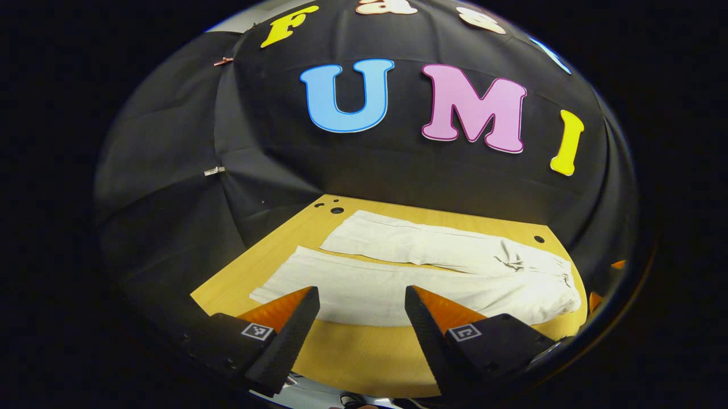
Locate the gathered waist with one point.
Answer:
(554,287)

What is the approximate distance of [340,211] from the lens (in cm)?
72.8

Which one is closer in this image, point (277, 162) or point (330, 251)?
point (330, 251)

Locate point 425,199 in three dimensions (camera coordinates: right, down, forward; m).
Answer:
(0.238, -0.041, 0.673)

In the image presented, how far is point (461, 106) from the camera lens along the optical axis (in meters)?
0.397

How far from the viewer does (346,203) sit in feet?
2.594

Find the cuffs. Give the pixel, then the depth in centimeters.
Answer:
(296, 272), 40.2 centimeters

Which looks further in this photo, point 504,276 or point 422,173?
point 422,173

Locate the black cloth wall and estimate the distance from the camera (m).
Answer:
(398, 170), 0.626 m

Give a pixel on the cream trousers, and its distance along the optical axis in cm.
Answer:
(432,246), 49.6 cm

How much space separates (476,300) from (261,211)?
0.929 m

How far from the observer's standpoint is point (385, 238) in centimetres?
54.5

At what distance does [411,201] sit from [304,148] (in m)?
0.495

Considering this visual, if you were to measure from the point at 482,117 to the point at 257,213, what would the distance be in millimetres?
1025

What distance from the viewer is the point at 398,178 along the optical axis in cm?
64.7

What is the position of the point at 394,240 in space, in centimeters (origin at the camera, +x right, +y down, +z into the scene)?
(9.5, 10.9, 53.7)

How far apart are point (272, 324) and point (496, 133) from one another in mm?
661

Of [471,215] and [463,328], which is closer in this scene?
[463,328]

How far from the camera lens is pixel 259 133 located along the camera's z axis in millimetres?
668

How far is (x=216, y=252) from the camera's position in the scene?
0.661m

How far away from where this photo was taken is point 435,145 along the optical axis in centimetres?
51.4
